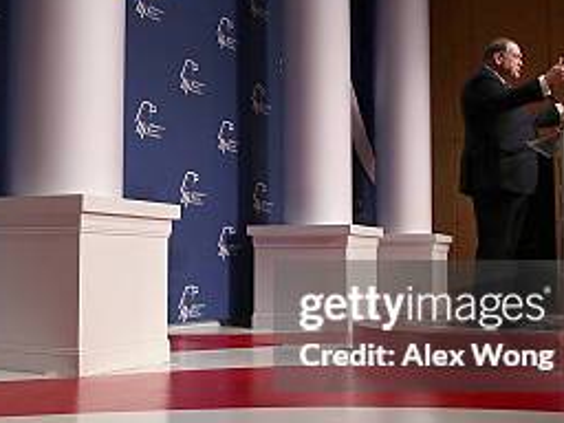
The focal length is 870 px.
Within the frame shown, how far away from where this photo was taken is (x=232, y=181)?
18.0 ft

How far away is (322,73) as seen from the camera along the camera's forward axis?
556 cm

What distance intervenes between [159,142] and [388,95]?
10.1ft

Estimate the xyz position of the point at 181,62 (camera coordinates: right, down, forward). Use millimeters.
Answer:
(-581, -862, 4958)

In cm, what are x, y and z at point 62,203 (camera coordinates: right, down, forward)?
(-78, -3, 302)

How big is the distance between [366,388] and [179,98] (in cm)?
249

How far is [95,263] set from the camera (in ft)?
10.1

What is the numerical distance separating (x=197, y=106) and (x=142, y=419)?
3124 millimetres

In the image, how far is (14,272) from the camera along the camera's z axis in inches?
121

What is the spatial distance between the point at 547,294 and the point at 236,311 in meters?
2.32

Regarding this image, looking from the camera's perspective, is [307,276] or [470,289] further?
[307,276]

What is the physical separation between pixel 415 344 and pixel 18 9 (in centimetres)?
200

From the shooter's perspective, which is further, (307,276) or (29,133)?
(307,276)

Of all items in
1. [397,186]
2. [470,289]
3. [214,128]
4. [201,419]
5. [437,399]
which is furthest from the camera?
[397,186]

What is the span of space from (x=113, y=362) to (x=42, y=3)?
1.39 meters

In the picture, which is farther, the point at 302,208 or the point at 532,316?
the point at 302,208

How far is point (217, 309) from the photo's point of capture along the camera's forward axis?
531 centimetres

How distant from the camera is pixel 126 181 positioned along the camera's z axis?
14.6ft

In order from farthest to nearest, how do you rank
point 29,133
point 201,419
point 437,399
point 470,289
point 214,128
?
point 214,128 → point 470,289 → point 29,133 → point 437,399 → point 201,419

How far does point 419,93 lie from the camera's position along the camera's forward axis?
24.1ft

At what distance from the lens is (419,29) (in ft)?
24.3

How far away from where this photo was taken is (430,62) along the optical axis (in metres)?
8.27

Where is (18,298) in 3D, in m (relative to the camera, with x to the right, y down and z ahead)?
(-0.96, 0.32, 3.07)
